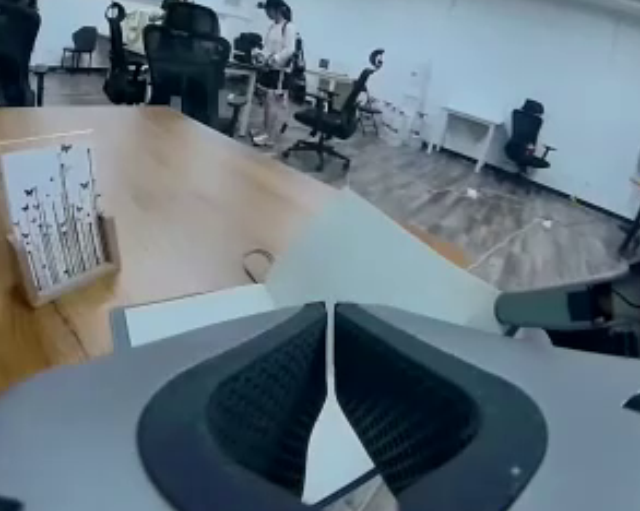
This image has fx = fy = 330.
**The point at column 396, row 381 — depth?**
0.09 metres.

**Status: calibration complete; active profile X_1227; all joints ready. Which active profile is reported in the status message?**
The active profile is X_1227.

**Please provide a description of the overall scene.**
The photo shows an office-like room with white walls, a wood-look floor and several black chairs, and a person stands near a desk in the background. In the foreground, a gripper with dark, textured fingers is positioned at a wooden table. A card with a butterfly and plant design stands in a wooden holder on the table.

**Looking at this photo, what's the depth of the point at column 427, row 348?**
0.09 metres.

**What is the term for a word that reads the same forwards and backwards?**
A palindrome

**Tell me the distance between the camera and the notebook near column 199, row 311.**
0.32 metres.

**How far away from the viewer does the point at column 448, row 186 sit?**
3.43 metres.

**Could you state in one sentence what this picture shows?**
The picture shows a close view of a gripper's dark fingers over a wooden table, with office chairs and a person in the room beyond.

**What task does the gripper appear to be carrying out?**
Handling a pale, sheet-like item

